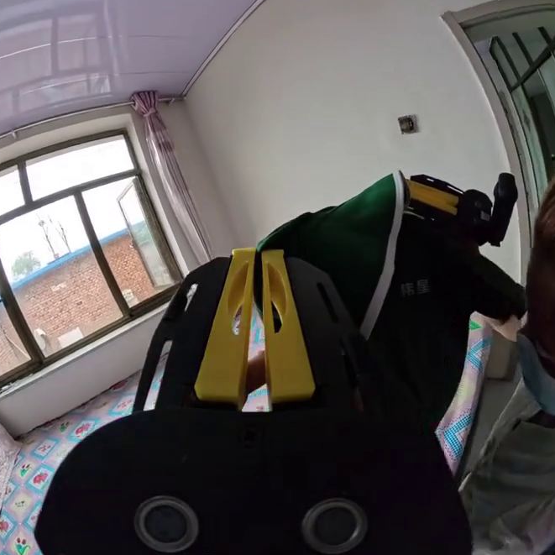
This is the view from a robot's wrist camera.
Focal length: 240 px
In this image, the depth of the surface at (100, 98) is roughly 54.1 in.
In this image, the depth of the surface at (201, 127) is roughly 81.1 in.
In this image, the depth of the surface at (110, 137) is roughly 70.6 in.
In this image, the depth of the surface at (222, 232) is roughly 92.1 in.
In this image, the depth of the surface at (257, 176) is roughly 76.3 in.
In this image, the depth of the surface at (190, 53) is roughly 55.0 in.
